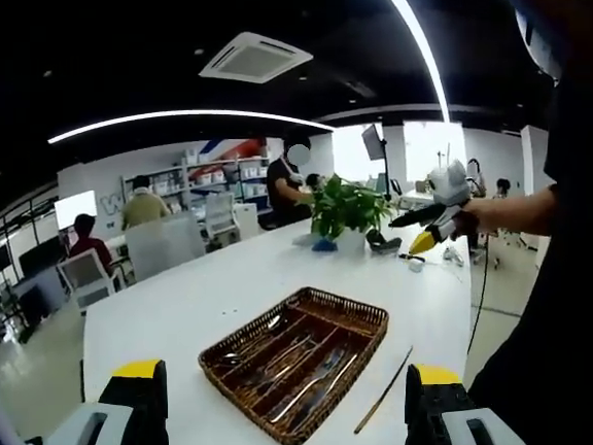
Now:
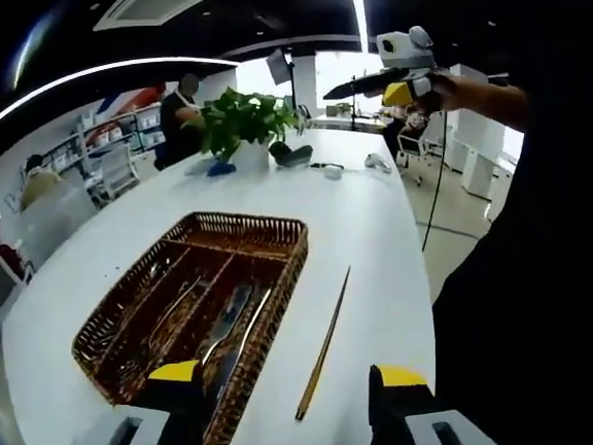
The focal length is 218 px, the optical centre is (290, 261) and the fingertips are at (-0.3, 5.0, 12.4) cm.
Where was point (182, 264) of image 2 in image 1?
[299, 325]
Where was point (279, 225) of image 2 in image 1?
[370, 310]
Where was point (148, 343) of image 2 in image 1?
[264, 370]
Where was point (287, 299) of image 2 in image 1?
[367, 361]
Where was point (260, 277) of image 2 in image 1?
[352, 345]
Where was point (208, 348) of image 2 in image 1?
[309, 382]
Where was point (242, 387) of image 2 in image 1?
[330, 405]
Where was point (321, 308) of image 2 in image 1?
[386, 370]
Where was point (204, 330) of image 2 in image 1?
[308, 370]
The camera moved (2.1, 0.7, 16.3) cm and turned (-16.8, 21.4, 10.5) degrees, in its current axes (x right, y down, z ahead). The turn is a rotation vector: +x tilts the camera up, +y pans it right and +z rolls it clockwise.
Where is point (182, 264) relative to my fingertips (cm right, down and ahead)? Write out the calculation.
Same point in image 1: (299, 325)
Lens distortion: too large to triangulate
Estimated depth ≈ 31.1 cm
Right of the camera ≈ -16.7 cm
Down from the camera ≈ 0.4 cm
Offset = (right, down, depth) - fingertips = (-16.7, 0.4, 31.1) - (-0.3, 5.0, 12.4) = (-16.4, -4.6, 18.7) cm
Would the fingertips close on that exact spot? no
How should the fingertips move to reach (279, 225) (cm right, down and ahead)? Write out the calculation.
Same point in image 1: (370, 310)
Lens distortion: too large to triangulate
Estimated depth ≈ 36.9 cm
Right of the camera ≈ -1.8 cm
Down from the camera ≈ -6.3 cm
Offset = (right, down, depth) - fingertips = (-1.8, -6.3, 36.9) - (-0.3, 5.0, 12.4) = (-1.5, -11.3, 24.5) cm
Would the fingertips close on that exact spot? no
